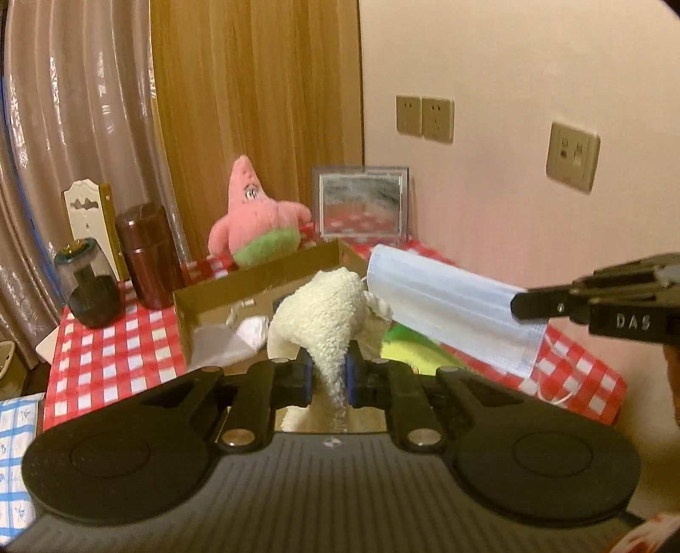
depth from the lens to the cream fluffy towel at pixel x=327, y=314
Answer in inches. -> 5.3 inches
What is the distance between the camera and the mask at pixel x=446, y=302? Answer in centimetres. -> 24.1 centimetres
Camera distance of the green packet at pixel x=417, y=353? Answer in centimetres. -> 34.8 centimetres
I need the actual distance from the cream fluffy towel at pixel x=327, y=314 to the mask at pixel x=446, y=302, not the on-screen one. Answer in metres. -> 0.141 metres
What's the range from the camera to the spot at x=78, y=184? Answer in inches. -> 34.7 inches
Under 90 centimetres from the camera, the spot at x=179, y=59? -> yep
